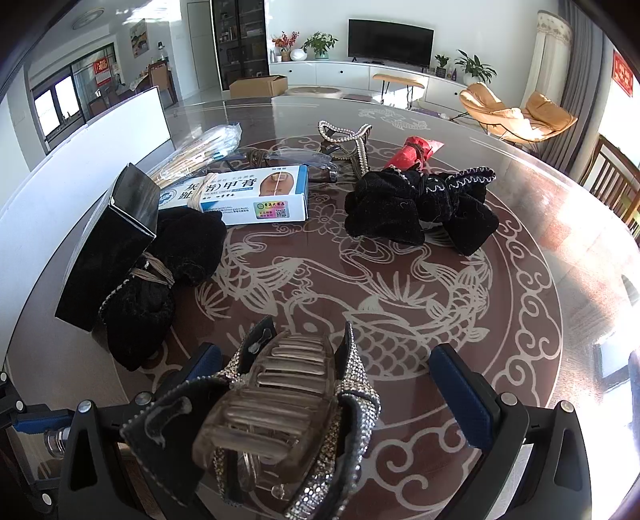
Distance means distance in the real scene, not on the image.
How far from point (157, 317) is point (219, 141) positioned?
149 mm

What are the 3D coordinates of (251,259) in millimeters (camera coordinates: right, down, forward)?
(-44, -10, 147)

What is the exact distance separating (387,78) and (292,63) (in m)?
1.10

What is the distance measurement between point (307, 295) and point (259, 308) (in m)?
0.03

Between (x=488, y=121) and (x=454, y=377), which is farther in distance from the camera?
(x=488, y=121)

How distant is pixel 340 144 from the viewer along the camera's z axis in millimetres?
201

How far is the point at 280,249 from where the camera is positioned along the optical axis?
15.1 centimetres

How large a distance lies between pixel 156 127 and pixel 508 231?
1.541ft

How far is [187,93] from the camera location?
9.249 feet

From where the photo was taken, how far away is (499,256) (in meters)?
0.15

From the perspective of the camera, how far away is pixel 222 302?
0.13 m

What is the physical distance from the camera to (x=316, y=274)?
0.14 metres

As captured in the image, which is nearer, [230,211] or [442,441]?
[442,441]

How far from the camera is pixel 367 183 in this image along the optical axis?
12.5 cm

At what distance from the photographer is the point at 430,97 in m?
1.79

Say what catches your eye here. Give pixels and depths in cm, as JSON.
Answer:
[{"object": "white box", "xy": [248, 196], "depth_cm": 14.5}, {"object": "rhinestone clip", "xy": [280, 404], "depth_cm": 6.6}]

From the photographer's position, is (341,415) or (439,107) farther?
(439,107)

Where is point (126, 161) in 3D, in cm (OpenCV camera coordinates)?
(-28.2, -16.2, 23.9)
